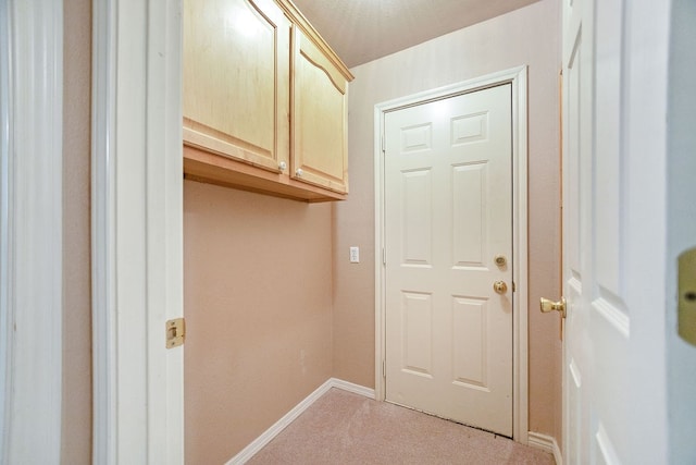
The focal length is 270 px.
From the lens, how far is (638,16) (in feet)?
1.05

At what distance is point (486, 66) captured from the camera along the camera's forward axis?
66.7 inches

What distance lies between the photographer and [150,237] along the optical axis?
0.55 m

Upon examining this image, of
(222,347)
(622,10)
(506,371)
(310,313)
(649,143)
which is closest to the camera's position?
(649,143)

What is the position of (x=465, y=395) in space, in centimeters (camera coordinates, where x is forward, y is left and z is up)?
(174, -75, -104)

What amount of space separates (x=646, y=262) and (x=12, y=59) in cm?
93

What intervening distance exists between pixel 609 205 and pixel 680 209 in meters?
0.20

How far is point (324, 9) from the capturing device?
157cm

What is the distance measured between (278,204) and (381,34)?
1.29 meters

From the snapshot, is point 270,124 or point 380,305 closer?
point 270,124

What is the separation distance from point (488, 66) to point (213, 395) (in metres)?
2.40

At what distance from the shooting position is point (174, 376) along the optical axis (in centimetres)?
60

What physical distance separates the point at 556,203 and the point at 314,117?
55.3 inches

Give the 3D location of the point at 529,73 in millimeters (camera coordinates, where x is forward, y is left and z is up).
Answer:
(1588, -1055, 925)

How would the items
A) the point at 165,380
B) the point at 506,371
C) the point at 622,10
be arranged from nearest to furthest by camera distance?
1. the point at 622,10
2. the point at 165,380
3. the point at 506,371

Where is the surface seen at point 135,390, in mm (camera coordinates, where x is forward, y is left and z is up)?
(522, 407, -302)

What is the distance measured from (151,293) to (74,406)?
23 centimetres

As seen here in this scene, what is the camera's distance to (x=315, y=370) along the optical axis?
6.60 ft

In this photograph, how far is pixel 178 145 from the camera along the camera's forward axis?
2.01ft

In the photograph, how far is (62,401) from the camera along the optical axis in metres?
0.48

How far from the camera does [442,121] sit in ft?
5.96

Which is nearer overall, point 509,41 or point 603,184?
point 603,184

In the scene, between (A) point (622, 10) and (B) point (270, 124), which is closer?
(A) point (622, 10)
